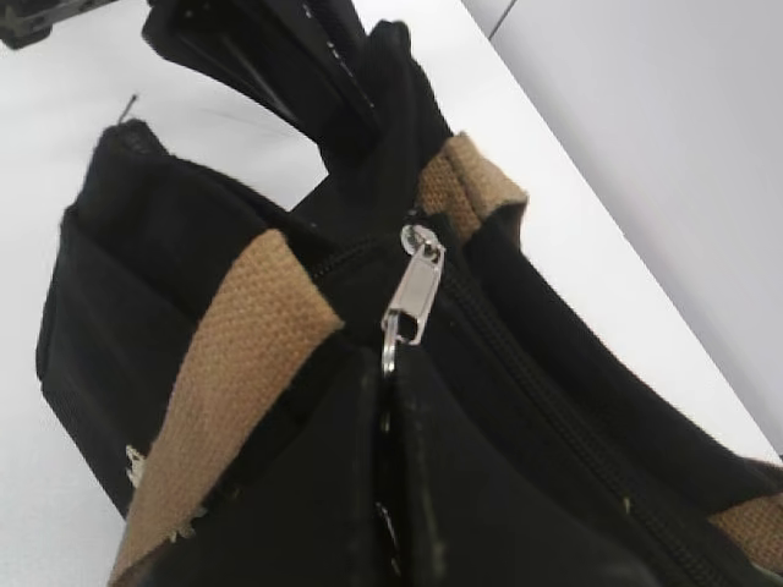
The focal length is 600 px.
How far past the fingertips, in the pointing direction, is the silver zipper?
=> 0.5 inches or so.
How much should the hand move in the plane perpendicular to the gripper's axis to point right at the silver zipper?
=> Needs 0.1 inches right and 0.4 inches up to point at the silver zipper.
